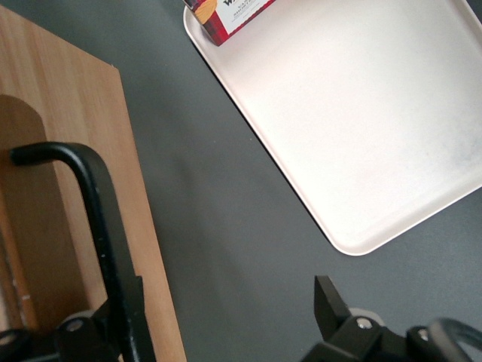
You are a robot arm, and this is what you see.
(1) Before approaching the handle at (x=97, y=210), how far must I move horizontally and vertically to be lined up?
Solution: Move the gripper 5 centimetres to the left and 5 centimetres up.
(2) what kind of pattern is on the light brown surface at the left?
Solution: wood grain
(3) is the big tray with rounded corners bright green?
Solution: no, it's whitish
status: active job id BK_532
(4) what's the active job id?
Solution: BK_532
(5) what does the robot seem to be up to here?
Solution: maybe moving items between containers
